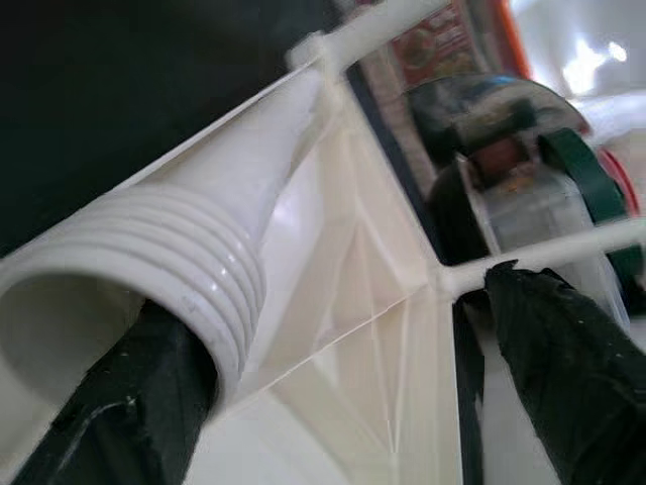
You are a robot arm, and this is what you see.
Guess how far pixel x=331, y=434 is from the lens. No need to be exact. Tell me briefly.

Around 11 inches.

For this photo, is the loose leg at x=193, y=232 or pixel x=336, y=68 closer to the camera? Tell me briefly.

Looks like the loose leg at x=193, y=232.

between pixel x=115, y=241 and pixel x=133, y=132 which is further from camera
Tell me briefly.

Looks like pixel x=133, y=132.

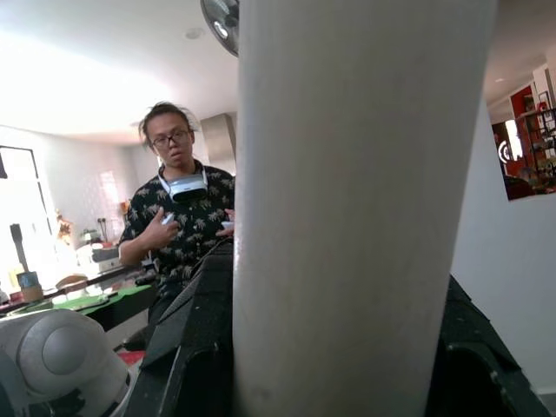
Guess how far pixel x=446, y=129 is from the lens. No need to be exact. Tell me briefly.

Around 2 inches.

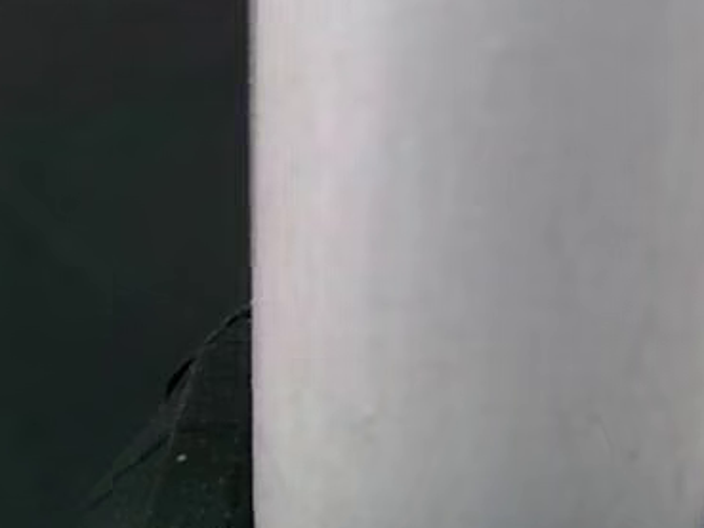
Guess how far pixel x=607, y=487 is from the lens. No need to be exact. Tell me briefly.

Around 2 inches.

